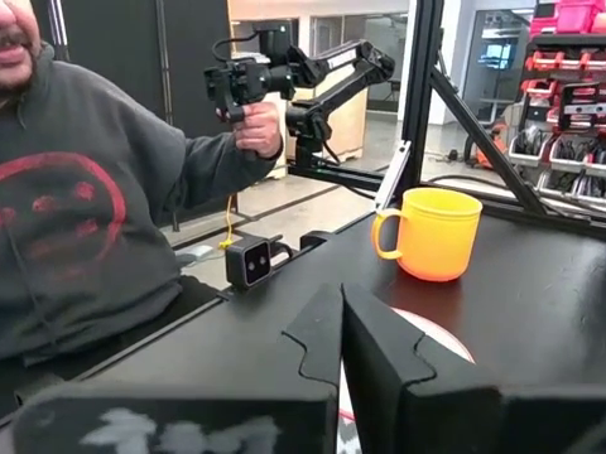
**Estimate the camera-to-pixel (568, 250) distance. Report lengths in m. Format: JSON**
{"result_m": 0.575}

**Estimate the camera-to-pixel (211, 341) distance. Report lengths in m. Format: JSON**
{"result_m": 0.368}

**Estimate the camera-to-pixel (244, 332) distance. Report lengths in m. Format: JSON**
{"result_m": 0.384}

